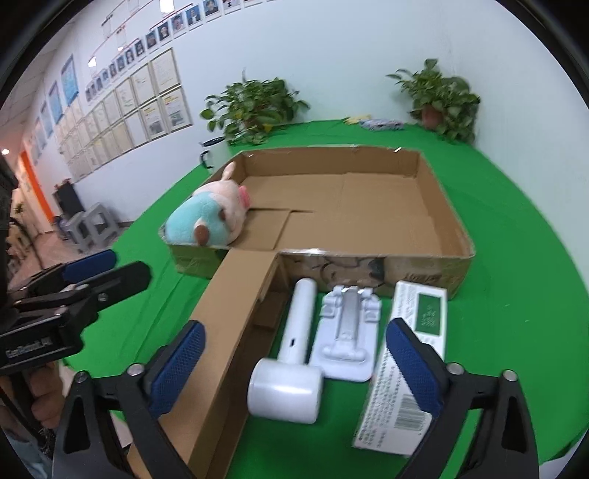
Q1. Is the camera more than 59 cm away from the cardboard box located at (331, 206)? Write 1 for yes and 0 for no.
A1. 0

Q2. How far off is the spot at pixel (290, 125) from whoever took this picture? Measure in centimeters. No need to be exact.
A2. around 114 cm

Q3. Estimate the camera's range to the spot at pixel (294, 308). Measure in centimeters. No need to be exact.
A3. around 25 cm

